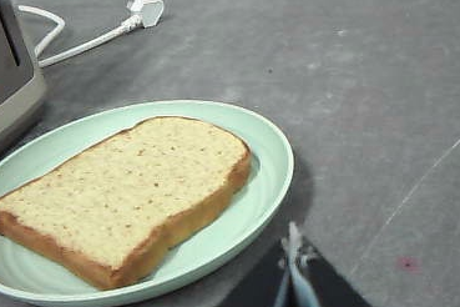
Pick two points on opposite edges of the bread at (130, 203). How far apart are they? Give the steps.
Physical span ≈ 13.8 cm
Endpoints: (41, 254), (242, 141)
Apparent span = √((242 − 41)² + (254 − 141)²) = 231 px
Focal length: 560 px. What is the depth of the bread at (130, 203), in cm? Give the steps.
Distance from the camera = focal length × physical span ÷ apparent span = 560 × 13.8 ÷ 231 = 33.5 cm
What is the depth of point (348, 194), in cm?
35.5
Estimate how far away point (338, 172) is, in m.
0.377
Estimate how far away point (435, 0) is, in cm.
65.3
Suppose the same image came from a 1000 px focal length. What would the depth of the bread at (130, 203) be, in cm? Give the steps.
Distance from the camera = focal length × physical span ÷ apparent span = 1000 × 13.8 ÷ 231 = 59.7 cm
